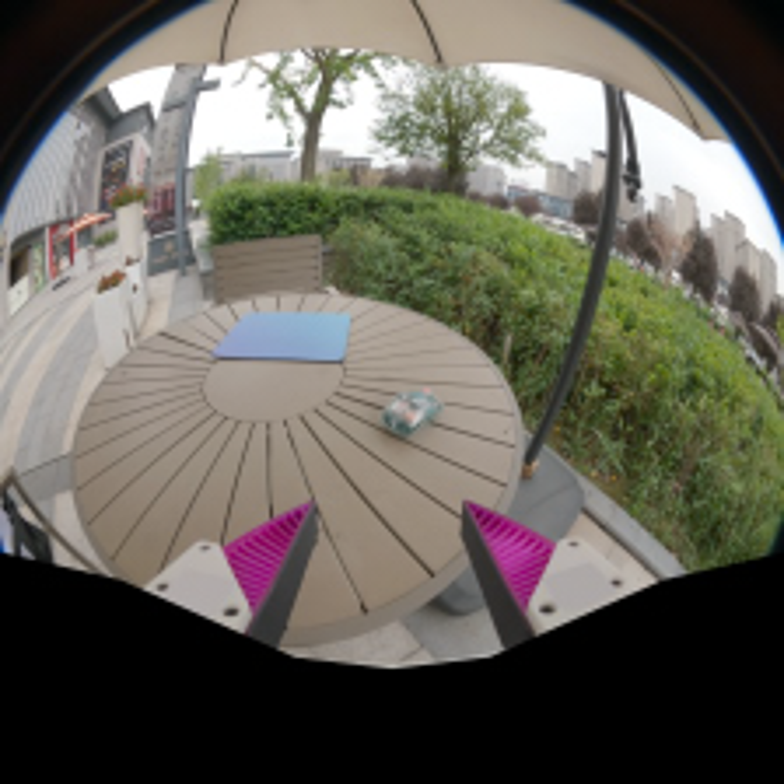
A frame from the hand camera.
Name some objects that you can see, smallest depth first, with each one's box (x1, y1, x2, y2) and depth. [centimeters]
blue rectangular mat: [214, 312, 350, 360]; 58.4 cm
brown slatted bench: [214, 234, 322, 304]; 113.2 cm

